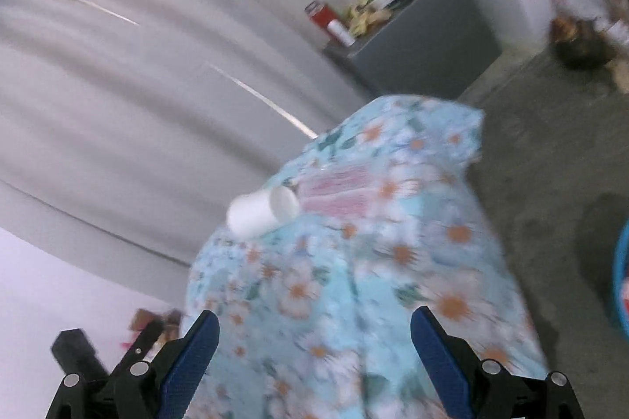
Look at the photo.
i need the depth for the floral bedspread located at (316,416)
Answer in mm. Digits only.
199
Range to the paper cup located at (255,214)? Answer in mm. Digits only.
352
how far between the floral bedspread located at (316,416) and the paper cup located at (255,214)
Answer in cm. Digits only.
25.4
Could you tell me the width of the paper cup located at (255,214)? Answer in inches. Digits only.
2.3
